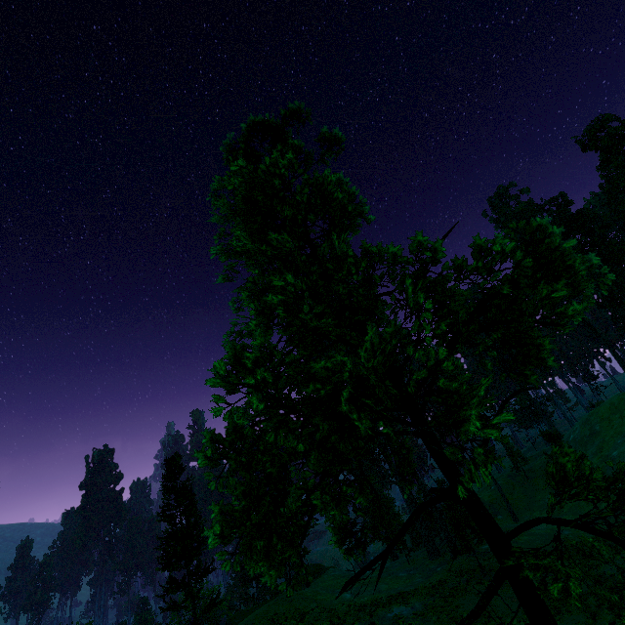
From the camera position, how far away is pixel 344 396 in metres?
3.67

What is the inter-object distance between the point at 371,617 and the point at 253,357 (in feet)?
112

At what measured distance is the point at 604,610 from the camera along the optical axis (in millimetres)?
16969

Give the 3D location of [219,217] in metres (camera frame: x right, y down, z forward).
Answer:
(-2.97, -3.03, 9.95)

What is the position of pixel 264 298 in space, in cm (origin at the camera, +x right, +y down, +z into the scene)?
(-93, -27, 600)

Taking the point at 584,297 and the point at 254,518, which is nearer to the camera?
the point at 254,518

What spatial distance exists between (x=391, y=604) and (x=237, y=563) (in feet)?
108

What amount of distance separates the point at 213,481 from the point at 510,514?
59.7 m

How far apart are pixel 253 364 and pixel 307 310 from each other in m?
2.17

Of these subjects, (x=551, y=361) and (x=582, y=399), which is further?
(x=582, y=399)

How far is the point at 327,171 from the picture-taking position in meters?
7.46

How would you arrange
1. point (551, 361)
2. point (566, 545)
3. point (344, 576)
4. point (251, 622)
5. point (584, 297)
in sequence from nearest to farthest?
1. point (551, 361)
2. point (584, 297)
3. point (566, 545)
4. point (251, 622)
5. point (344, 576)

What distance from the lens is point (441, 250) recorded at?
15.0ft

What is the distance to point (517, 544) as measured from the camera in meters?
29.3

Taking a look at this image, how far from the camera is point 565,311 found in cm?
459

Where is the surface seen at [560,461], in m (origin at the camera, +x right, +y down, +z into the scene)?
(3.98, 2.40, 5.03)

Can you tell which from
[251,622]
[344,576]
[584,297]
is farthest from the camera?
[344,576]

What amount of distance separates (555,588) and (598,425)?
61.1 metres

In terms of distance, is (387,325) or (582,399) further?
(582,399)

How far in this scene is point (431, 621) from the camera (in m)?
23.6

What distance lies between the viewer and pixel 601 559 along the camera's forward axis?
228 inches

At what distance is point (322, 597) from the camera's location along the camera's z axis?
31000 millimetres

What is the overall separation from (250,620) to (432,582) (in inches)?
675
